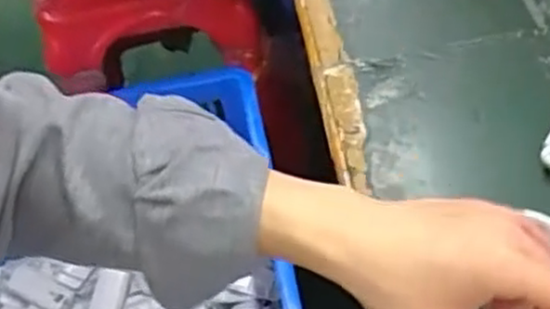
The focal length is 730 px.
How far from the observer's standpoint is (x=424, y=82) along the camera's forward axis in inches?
22.29

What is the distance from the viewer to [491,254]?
0.36 metres

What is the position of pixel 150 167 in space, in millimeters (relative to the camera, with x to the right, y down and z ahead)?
(-65, 7, 411)

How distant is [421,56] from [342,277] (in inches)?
9.89

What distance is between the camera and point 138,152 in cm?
41.9

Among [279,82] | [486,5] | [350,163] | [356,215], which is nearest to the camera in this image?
[356,215]

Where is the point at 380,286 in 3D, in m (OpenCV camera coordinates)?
(0.055, 0.069, 0.378)

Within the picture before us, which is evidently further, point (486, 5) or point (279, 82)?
point (279, 82)

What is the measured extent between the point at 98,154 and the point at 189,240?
0.225 feet

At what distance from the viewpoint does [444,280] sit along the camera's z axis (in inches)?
14.42

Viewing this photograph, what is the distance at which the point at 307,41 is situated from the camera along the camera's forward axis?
0.61 m

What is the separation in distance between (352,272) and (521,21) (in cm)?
30.2

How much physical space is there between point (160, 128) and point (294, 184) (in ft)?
0.27

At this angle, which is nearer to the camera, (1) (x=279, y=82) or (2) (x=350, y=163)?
(2) (x=350, y=163)

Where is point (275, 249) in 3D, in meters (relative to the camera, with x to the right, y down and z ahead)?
(0.001, 0.052, 0.407)

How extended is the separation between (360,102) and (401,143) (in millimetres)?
45

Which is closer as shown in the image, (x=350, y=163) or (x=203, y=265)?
(x=203, y=265)

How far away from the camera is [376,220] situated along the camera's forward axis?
1.286 feet

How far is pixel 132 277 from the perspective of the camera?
3.706ft

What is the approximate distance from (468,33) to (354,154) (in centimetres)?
14.6

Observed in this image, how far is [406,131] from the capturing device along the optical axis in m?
0.55

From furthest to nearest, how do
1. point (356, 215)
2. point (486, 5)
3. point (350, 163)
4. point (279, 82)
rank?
point (279, 82) > point (486, 5) > point (350, 163) > point (356, 215)

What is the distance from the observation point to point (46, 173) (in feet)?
1.38
